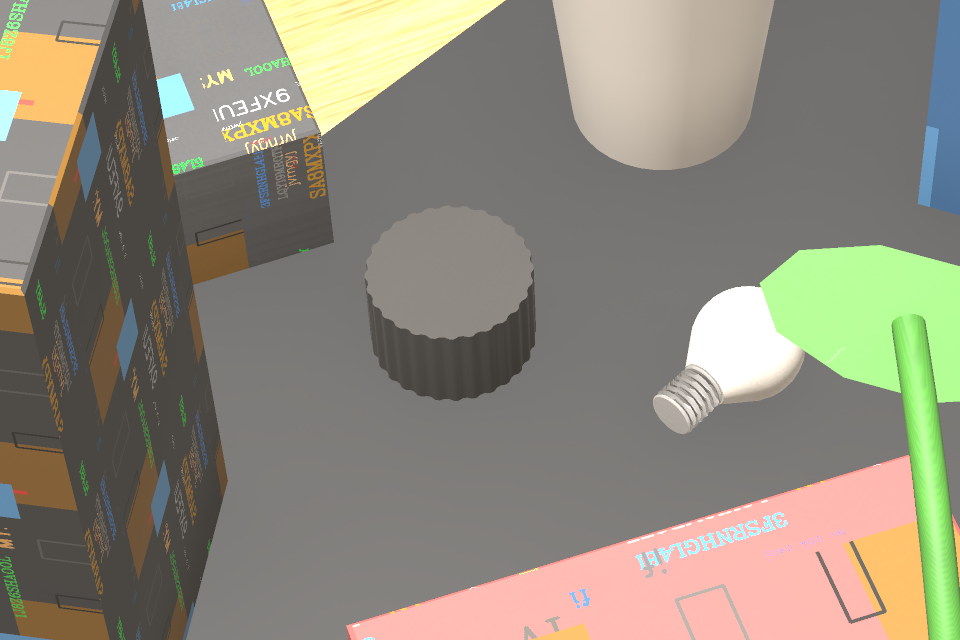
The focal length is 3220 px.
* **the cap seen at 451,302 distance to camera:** 76 centimeters
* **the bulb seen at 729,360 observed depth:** 75 centimeters
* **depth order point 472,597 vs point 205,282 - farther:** point 205,282
